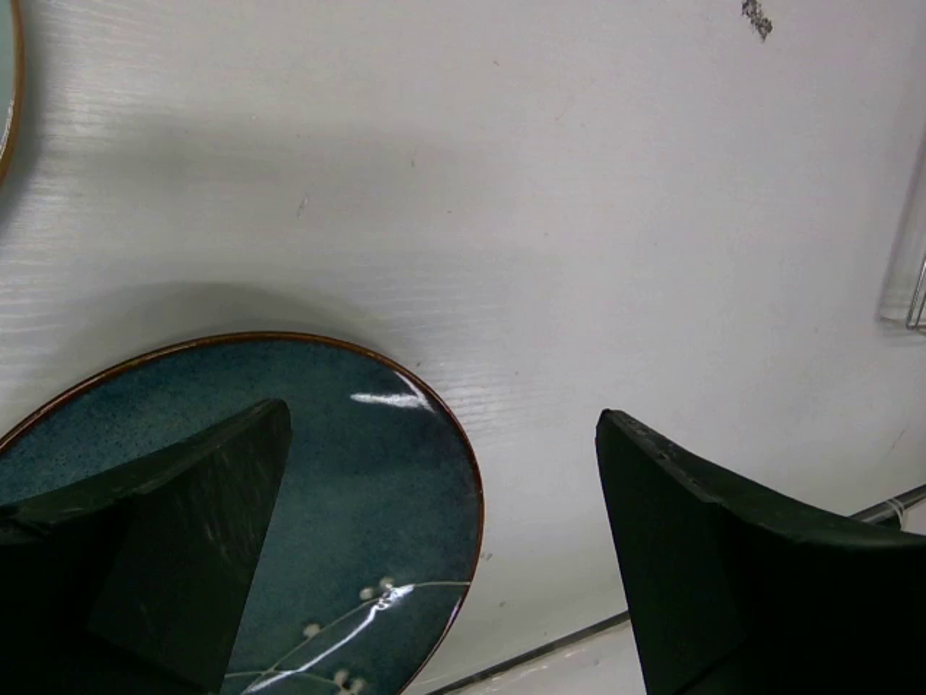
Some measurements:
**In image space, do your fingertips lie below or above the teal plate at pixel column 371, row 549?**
Above.

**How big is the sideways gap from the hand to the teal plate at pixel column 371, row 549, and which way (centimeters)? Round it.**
Left: 4 cm.

